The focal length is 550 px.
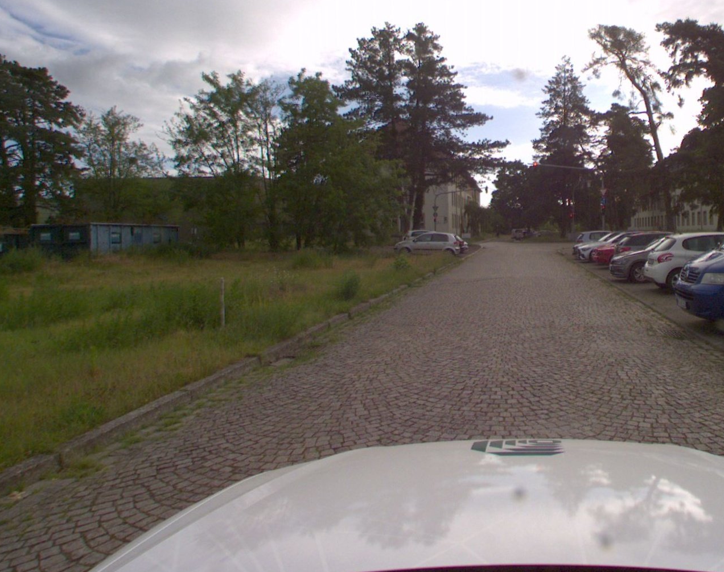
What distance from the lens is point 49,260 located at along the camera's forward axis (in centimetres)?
2344

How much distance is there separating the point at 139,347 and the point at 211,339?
0.79 m

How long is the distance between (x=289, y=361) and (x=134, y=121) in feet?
206

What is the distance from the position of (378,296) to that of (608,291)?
228 inches

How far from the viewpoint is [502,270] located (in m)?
19.9

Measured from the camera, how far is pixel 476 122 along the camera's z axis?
164 ft

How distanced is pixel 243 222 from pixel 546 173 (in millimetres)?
48281

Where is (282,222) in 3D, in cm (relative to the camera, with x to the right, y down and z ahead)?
(-381, -337, 3135)

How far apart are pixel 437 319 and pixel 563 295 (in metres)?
4.22

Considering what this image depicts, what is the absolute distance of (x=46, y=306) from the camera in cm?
1051

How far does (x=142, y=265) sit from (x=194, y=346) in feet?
60.6

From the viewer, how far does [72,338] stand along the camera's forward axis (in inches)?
305

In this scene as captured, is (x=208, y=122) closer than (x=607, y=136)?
Yes

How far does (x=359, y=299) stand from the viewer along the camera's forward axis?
12.4m

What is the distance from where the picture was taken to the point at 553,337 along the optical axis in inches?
299

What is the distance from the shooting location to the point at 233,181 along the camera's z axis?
29.9 m

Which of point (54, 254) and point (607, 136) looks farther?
point (607, 136)

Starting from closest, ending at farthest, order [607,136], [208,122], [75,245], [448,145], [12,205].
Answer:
[75,245], [208,122], [448,145], [12,205], [607,136]

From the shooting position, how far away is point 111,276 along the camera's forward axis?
21.1 m

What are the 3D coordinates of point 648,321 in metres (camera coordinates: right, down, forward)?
(4.88, 0.67, 8.69)

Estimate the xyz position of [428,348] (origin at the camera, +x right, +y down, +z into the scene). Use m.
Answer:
(0.93, 0.81, 7.39)

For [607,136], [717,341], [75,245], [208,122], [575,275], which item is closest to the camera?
[717,341]
